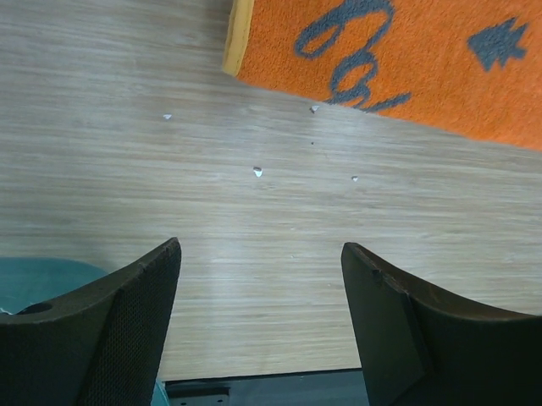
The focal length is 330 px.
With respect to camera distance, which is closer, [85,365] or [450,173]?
[85,365]

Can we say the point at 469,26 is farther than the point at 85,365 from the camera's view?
Yes

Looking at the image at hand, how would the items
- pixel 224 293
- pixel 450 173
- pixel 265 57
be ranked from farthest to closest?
pixel 224 293 > pixel 450 173 > pixel 265 57

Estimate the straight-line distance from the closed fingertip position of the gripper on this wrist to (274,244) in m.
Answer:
0.10

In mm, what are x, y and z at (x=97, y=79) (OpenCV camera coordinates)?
(-86, -62, 162)

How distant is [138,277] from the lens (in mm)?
97

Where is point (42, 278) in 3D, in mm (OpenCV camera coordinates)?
(-163, 53, 234)

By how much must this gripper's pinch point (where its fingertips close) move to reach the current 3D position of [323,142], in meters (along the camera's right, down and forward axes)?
(0.035, -0.056, 0.054)

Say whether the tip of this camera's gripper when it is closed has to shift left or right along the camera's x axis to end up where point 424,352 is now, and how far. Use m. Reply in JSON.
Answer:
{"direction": "right", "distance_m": 0.037}

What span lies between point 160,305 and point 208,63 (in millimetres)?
117

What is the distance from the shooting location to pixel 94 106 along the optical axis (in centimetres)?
17.0

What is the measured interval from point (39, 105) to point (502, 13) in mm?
238

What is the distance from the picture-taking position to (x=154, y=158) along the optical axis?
193 mm

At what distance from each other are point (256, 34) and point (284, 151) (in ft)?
0.25

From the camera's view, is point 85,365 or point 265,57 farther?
point 265,57

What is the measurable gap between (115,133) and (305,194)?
121mm

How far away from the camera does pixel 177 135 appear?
0.19 m

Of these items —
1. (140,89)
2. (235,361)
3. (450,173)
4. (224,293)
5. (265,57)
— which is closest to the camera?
(265,57)

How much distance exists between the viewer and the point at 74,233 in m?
0.22

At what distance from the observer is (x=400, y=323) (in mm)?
84

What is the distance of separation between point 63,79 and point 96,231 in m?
0.10

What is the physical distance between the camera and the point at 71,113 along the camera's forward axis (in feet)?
0.56

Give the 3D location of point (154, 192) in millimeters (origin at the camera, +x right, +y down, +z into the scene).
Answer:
(-73, -8, 207)

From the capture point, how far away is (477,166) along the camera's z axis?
0.763 feet

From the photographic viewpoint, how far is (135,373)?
95 mm

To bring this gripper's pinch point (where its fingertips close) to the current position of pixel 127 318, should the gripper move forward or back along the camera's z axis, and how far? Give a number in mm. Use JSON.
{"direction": "back", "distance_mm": 60}

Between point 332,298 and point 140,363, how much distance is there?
0.751 feet
